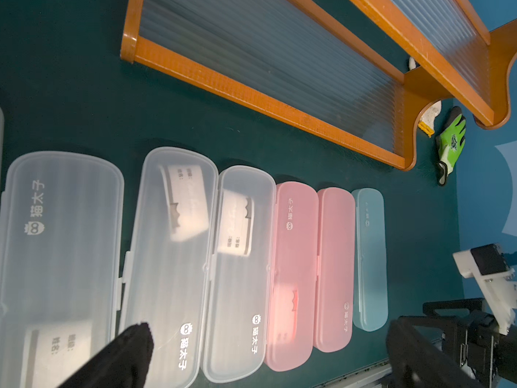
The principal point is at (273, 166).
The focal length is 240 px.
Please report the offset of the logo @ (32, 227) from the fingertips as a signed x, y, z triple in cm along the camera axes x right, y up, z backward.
(-17.7, 1.9, -8.5)
